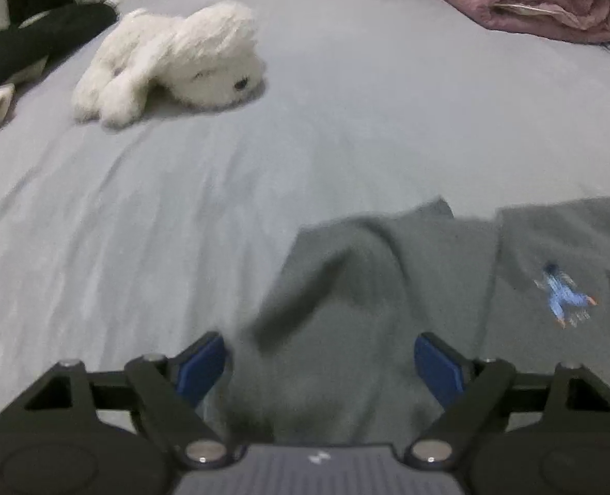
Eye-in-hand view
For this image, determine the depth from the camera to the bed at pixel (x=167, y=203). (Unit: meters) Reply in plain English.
The bed at pixel (x=167, y=203) sits 0.314 meters from the camera.
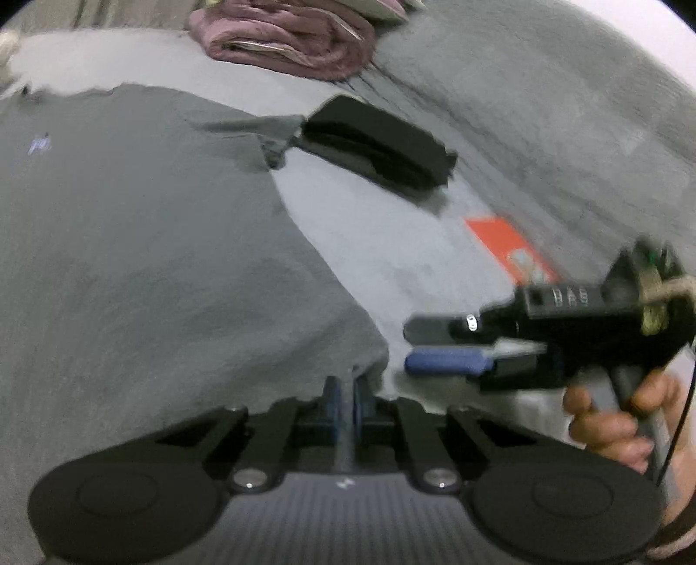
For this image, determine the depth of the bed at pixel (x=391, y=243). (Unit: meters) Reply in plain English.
The bed at pixel (x=391, y=243) sits 0.329 meters from the camera.
